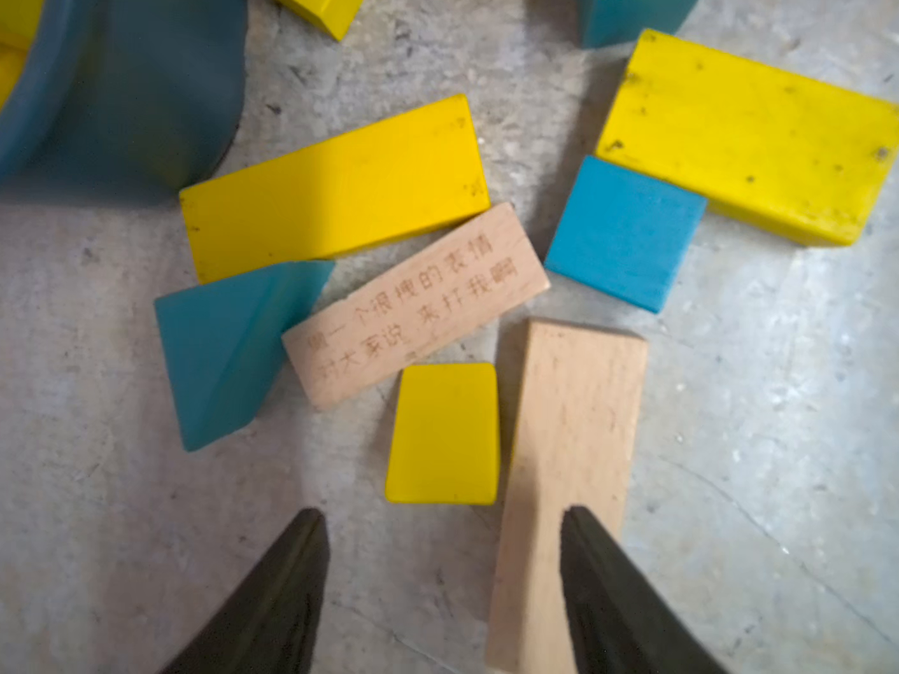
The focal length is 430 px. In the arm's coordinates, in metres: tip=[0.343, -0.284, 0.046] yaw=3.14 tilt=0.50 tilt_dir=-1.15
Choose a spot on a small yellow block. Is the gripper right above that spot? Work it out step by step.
Small yellow block: at (442, 433)
Spot straight below the gripper: (453, 496)
Offset right in the image: about -0.004 m
Offset up in the image: about 0.014 m
Image right, in the arm's axes = (cos(yaw), sin(yaw)) = (cos(3.14), sin(3.14)) = (-1.000, 0.002)
Image up, in the arm's axes = (-sin(yaw), cos(yaw)) = (-0.002, -1.000)
Move = offset right * image right + offset up * image up = -0.004 * (-1.000, 0.002) + 0.014 * (-0.002, -1.000) = (0.004, -0.014) m
Target = tip + move = (0.343, -0.284) + (0.004, -0.014) = (0.347, -0.298) m
Length of the move = sqrt(0.004^2 + (-0.014)^2) = 0.015 m
Lined up (within 0.02 m)? 0.015 < 0.02, so yes
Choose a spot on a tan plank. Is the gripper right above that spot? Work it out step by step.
Tan plank: at (570, 440)
Spot straight below the gripper: (453, 496)
Offset right in the image: about 0.030 m
Offset up in the image: about 0.014 m
Image right, in the arm's axes = (cos(yaw), sin(yaw)) = (cos(3.14), sin(3.14)) = (-1.000, 0.002)
Image up, in the arm's axes = (-sin(yaw), cos(yaw)) = (-0.002, -1.000)
Move = offset right * image right + offset up * image up = 0.030 * (-1.000, 0.002) + 0.014 * (-0.002, -1.000) = (-0.030, -0.014) m
Target = tip + move = (0.343, -0.284) + (-0.030, -0.014) = (0.313, -0.298) m
Length of the move = sqrt((-0.030)^2 + (-0.014)^2) = 0.033 m
Lined up (within 0.02 m)? 0.033 >= 0.02, so no
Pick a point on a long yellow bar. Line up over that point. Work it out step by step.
Long yellow bar: at (335, 188)
Spot straight below the gripper: (453, 496)
Offset right in the image: about -0.033 m
Offset up in the image: about 0.076 m
Image right, in the arm's axes = (cos(yaw), sin(yaw)) = (cos(3.14), sin(3.14)) = (-1.000, 0.002)
Image up, in the arm's axes = (-sin(yaw), cos(yaw)) = (-0.002, -1.000)
Move = offset right * image right + offset up * image up = -0.033 * (-1.000, 0.002) + 0.076 * (-0.002, -1.000) = (0.033, -0.076) m
Target = tip + move = (0.343, -0.284) + (0.033, -0.076) = (0.376, -0.360) m
Length of the move = sqrt(0.033^2 + (-0.076)^2) = 0.083 m
Lined up before the move (within 0.02 m)? 0.083 >= 0.02, so no
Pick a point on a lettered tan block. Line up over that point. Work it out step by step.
Lettered tan block: at (418, 307)
Spot straight below the gripper: (453, 496)
Offset right in the image: about -0.010 m
Offset up in the image: about 0.046 m
Image right, in the arm's axes = (cos(yaw), sin(yaw)) = (cos(3.14), sin(3.14)) = (-1.000, 0.002)
Image up, in the arm's axes = (-sin(yaw), cos(yaw)) = (-0.002, -1.000)
Move = offset right * image right + offset up * image up = -0.010 * (-1.000, 0.002) + 0.046 * (-0.002, -1.000) = (0.010, -0.046) m
Target = tip + move = (0.343, -0.284) + (0.010, -0.046) = (0.353, -0.330) m
Length of the move = sqrt(0.010^2 + (-0.046)^2) = 0.047 m
Lined up before the move (within 0.02 m)? 0.047 >= 0.02, so no
